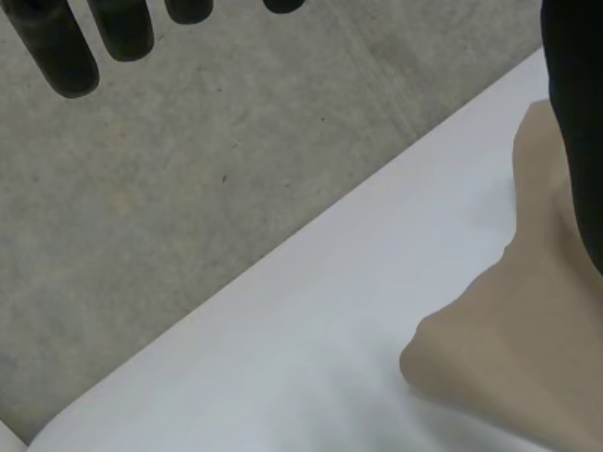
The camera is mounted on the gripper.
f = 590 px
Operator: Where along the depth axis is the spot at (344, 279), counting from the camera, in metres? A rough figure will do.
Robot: It's roughly 0.49 m from the lens.
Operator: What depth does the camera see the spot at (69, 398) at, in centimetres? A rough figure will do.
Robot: I'd estimate 67 cm.
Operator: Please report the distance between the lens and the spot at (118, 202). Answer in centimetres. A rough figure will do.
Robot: About 64 cm.
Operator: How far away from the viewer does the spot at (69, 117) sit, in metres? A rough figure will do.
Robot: I'd say 0.61 m.
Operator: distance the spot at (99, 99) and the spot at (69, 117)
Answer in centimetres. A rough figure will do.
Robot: Roughly 4 cm.
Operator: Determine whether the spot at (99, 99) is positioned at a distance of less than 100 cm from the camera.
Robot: yes
